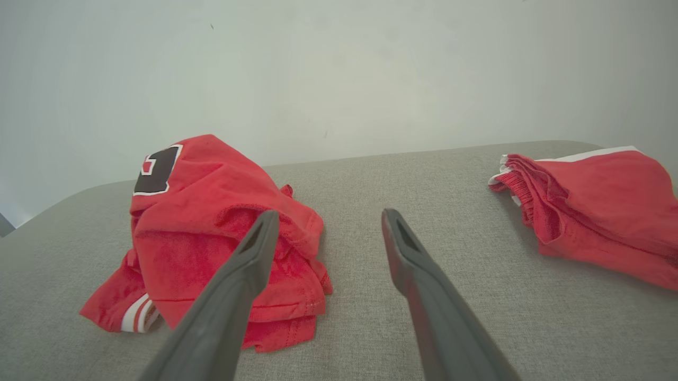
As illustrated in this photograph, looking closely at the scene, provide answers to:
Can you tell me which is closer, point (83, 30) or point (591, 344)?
point (591, 344)

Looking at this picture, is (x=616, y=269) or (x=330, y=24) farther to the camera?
(x=330, y=24)

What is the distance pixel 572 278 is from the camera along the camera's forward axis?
19.3 cm

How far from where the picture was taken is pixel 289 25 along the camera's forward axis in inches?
18.95

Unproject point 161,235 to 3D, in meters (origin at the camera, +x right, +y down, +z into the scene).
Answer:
(-0.125, 0.017, 0.179)

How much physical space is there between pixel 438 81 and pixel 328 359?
52.4cm

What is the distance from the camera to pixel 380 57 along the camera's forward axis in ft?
1.619

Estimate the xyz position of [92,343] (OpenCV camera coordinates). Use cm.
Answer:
(-21.5, 11.6, 21.4)

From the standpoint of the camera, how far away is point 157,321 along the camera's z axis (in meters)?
0.221

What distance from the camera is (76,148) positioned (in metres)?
0.691

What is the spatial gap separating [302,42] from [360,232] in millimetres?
425

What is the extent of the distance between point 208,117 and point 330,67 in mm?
309

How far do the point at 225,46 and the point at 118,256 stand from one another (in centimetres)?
44.5

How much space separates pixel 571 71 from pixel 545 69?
0.048 meters

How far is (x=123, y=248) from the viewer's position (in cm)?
30.8

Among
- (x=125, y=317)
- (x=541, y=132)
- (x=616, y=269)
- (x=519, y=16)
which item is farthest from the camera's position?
(x=541, y=132)

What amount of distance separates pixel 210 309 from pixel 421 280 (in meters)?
0.058

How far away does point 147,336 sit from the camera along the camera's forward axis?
212mm

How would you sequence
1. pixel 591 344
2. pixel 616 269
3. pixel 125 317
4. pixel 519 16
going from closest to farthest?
pixel 591 344
pixel 616 269
pixel 125 317
pixel 519 16

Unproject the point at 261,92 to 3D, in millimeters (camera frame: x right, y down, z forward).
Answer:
(-167, -255, 555)

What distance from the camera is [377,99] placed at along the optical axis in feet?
1.755

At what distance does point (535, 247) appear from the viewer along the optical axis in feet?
0.723

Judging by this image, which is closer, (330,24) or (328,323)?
(328,323)
